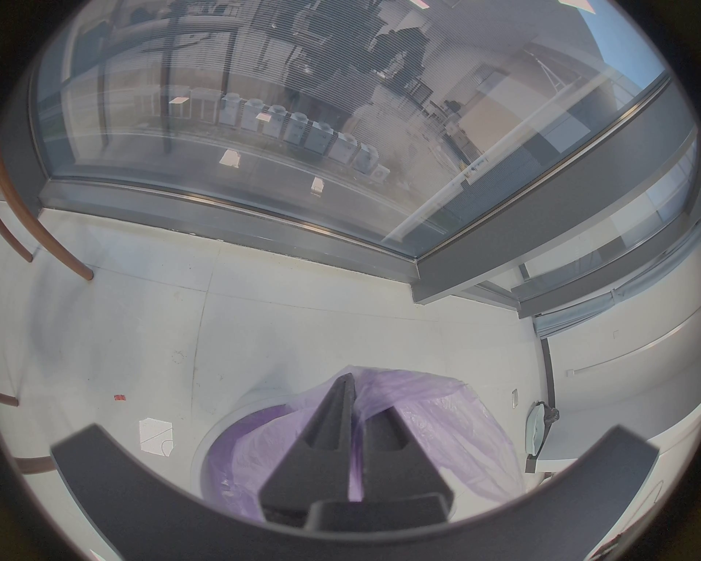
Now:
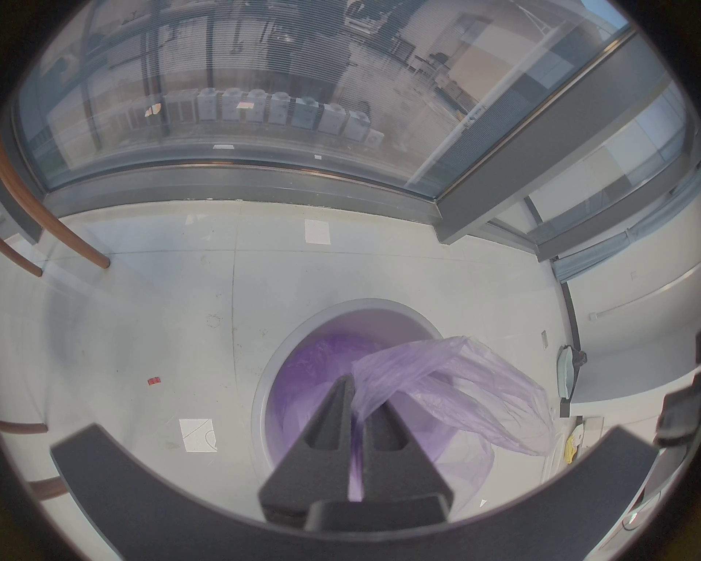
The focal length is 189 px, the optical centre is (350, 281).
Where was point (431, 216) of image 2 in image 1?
[409, 277]
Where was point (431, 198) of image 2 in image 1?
[412, 257]
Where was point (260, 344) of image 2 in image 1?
[217, 387]
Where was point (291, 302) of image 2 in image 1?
[252, 352]
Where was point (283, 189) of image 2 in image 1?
[262, 238]
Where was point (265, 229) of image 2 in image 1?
[239, 275]
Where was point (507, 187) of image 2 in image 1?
[487, 260]
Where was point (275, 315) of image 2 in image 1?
[235, 363]
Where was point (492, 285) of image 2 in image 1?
[464, 346]
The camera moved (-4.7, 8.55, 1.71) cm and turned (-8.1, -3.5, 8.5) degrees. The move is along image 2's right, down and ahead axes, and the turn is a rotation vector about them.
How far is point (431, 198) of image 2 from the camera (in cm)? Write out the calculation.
Same point in image 1: (412, 257)
Lens distortion: too large to triangulate
Depth ~ 61.8 cm
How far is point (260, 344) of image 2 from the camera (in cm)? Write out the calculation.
Same point in image 1: (217, 387)
Lens distortion: too large to triangulate
Depth ~ 33.4 cm
